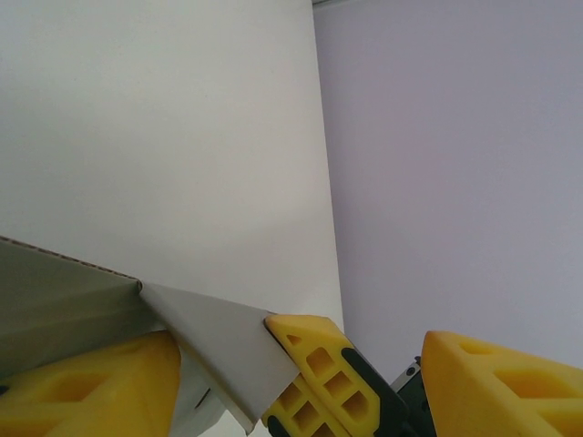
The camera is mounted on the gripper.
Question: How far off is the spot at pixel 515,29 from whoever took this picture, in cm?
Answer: 57.5

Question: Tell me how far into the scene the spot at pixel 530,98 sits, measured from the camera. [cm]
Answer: 58.1

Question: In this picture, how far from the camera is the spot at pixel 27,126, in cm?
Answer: 16.7

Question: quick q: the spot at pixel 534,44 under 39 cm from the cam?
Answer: No.

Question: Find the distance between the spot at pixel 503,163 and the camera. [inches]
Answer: 23.9

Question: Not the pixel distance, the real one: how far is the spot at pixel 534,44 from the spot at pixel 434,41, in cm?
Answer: 15.1

